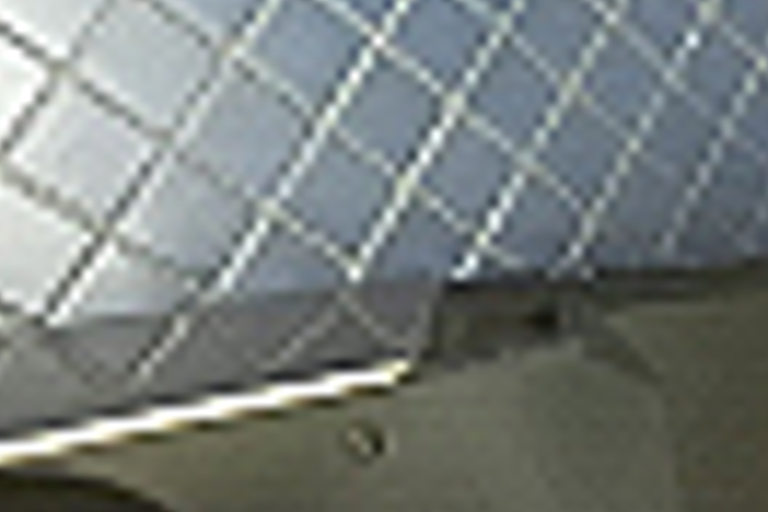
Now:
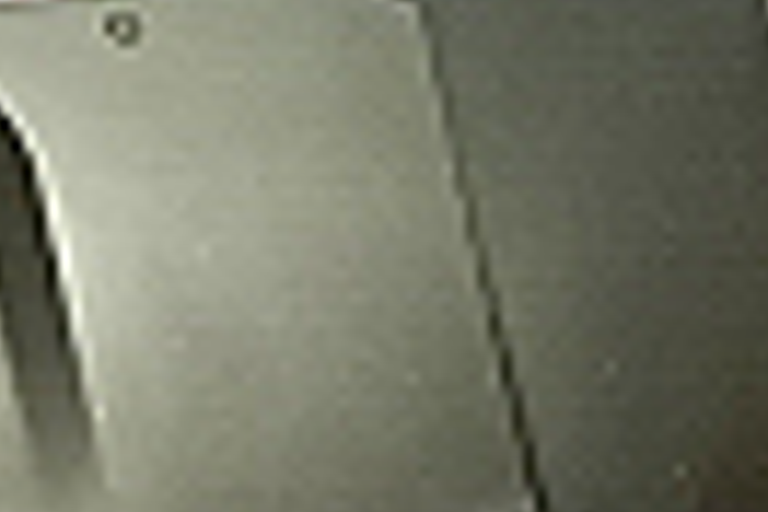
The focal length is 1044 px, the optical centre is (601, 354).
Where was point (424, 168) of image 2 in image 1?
out of view
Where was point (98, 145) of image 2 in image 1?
out of view
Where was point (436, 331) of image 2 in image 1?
out of view
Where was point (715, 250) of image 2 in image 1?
out of view
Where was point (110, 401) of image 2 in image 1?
out of view
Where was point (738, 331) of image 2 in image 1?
out of view
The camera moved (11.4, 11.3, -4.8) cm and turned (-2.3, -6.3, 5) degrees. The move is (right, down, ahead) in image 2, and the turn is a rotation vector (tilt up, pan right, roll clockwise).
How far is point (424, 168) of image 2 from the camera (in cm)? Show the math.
In image 1: out of view, so can't triangulate
Depth ≈ 34.8 cm
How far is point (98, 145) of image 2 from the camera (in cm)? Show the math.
In image 1: out of view, so can't triangulate
Depth ≈ 30.0 cm
